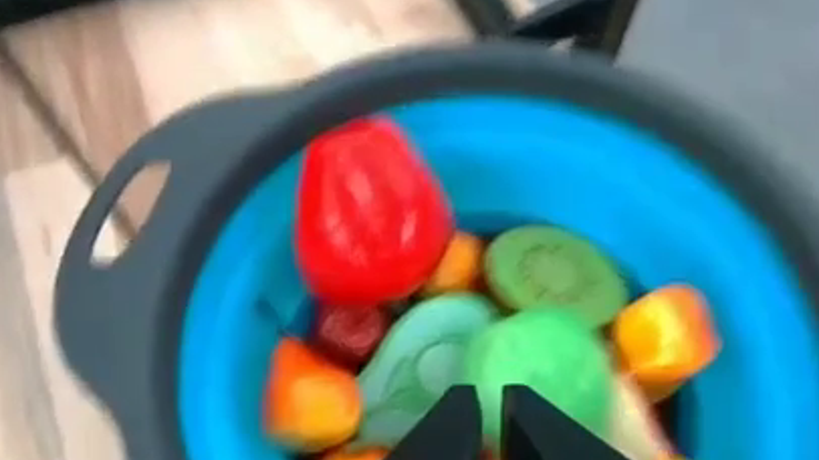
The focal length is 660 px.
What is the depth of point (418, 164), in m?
0.207
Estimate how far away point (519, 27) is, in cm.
35.1
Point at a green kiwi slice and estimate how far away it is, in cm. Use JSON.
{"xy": [551, 269], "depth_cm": 22.9}
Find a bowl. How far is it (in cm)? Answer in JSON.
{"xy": [563, 144], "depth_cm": 22.7}
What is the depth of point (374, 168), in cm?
19.7
